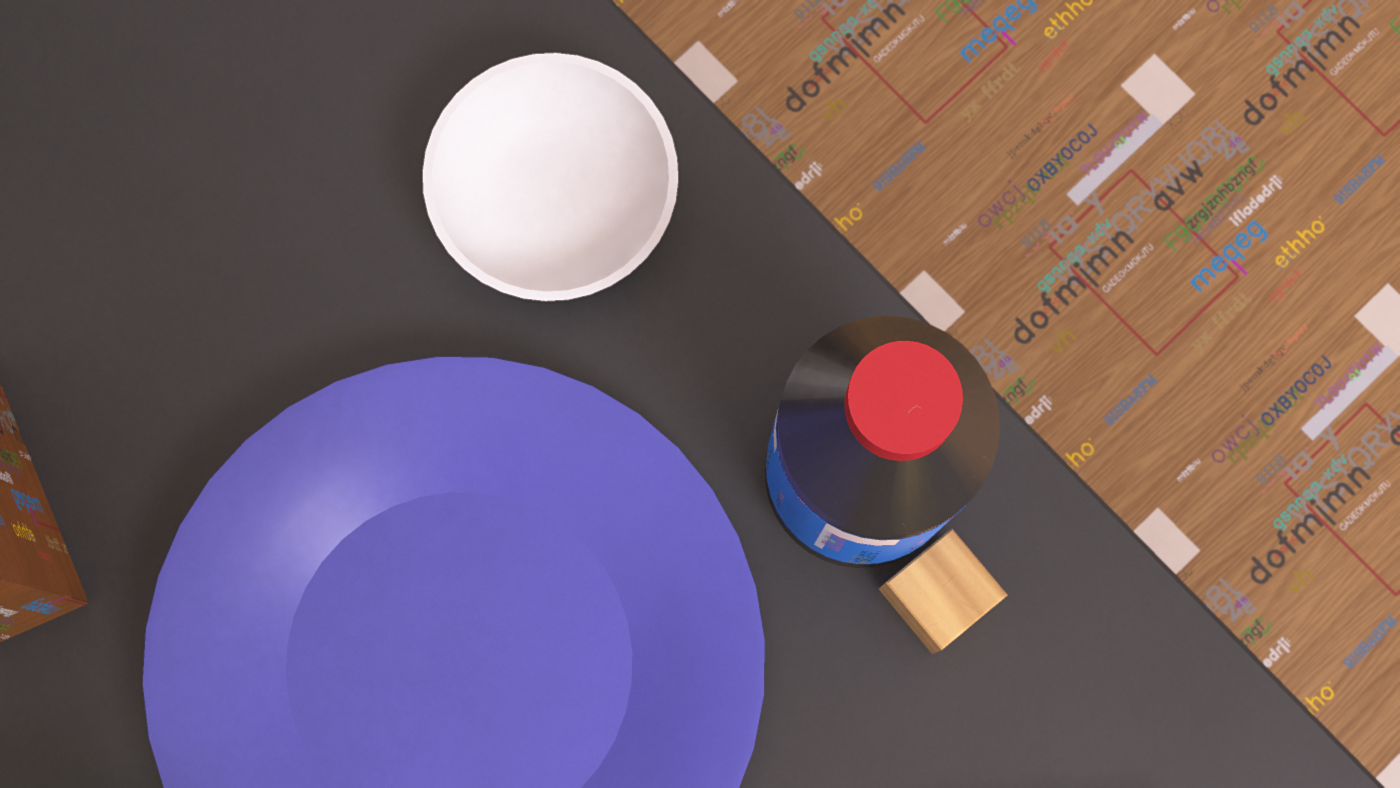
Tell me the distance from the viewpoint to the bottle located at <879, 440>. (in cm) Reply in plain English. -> Maybe 57.2 cm.
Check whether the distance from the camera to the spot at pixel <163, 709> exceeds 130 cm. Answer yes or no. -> No.
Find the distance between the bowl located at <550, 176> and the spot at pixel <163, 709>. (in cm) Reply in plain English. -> Close to 21.4 cm.
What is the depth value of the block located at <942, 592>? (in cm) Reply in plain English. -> I'd estimate 69.0 cm.
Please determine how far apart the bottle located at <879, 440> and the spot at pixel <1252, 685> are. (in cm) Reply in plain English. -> 21.1 cm or so.
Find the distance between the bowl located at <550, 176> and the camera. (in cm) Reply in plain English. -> Looks like 73.5 cm.
